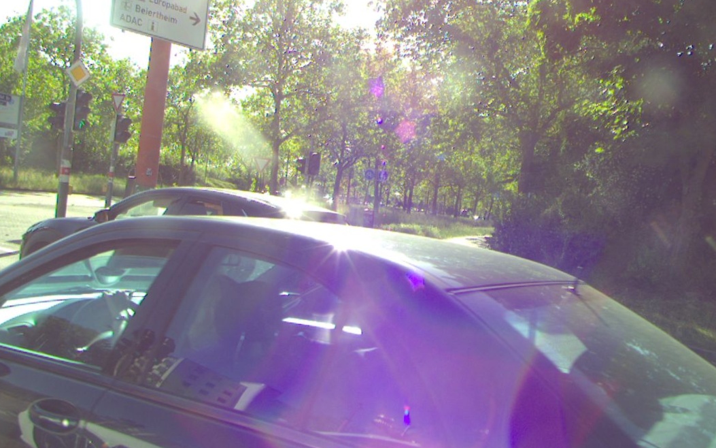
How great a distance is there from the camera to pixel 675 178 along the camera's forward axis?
1594 centimetres

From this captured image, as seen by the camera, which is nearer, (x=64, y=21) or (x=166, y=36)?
(x=166, y=36)

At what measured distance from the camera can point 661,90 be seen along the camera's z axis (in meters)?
11.7

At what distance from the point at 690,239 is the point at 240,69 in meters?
25.1

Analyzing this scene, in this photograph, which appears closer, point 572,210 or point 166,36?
point 166,36

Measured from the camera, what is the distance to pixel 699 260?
46.6 ft

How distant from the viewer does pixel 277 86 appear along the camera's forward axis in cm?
3283

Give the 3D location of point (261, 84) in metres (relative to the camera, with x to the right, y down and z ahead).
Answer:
(-5.59, -7.83, 39.31)

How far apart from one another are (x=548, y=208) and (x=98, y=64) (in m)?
32.0

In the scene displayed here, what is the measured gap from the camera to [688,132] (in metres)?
13.1

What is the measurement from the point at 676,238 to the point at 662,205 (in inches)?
92.6

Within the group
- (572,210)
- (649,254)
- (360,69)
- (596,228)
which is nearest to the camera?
(649,254)

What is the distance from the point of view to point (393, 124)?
31.8m

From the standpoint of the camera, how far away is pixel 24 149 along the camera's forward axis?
72787 millimetres

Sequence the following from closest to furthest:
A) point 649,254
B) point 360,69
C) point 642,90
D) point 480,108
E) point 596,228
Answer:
point 642,90
point 649,254
point 596,228
point 480,108
point 360,69

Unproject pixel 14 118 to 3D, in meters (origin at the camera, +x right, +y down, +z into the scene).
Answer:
(-17.95, -5.31, 35.80)

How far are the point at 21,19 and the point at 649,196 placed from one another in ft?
123

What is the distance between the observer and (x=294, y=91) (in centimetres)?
3751

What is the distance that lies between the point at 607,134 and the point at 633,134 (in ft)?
7.31

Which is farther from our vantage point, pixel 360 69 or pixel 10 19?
pixel 10 19

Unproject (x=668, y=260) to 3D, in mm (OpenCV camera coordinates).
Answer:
(6464, 724, 13747)

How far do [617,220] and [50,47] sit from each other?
1377 inches

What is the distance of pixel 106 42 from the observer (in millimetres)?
40636
